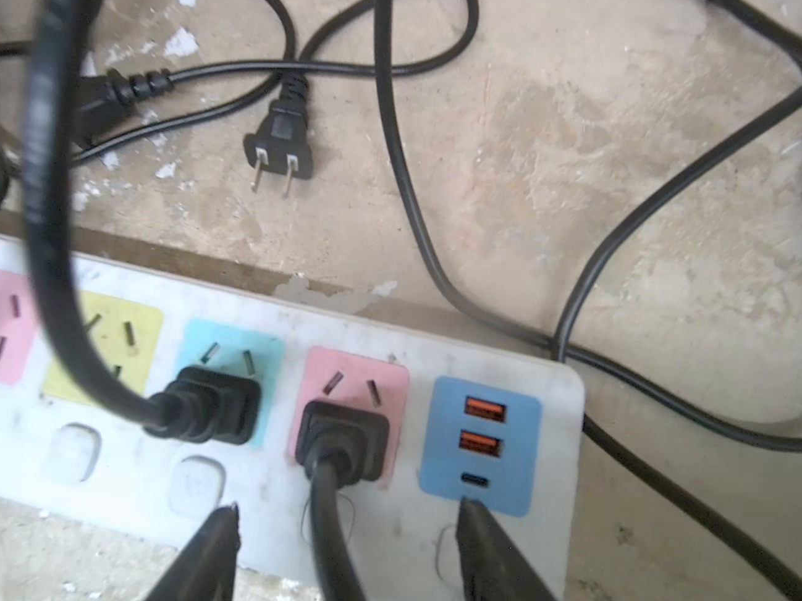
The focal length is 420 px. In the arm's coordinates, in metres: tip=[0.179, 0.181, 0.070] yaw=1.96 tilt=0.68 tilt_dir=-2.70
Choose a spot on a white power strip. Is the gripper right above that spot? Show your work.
White power strip: pixel (11, 432)
Spot straight below the gripper: (347, 531)
Gap right in the picture ≈ -0.110 m
Gap up in the picture ≈ 0.016 m
Picture right, in the arm's axes = (cos(yaw), sin(yaw)) = (cos(1.96), sin(1.96)) = (-0.379, 0.925)
Picture up, in the arm's axes = (-sin(yaw), cos(yaw)) = (-0.925, -0.379)
Move = gap right * picture right + gap up * picture up = -0.110 * (-0.379, 0.925) + 0.016 * (-0.925, -0.379) = (0.027, -0.108) m
Target = tip + move = (0.179, 0.181) + (0.027, -0.108) = (0.206, 0.073) m
Distance to move = sqrt(0.027^2 + (-0.108)^2) = 0.111 m
Lined up (within 0.02 m)? 0.111 >= 0.02, so no
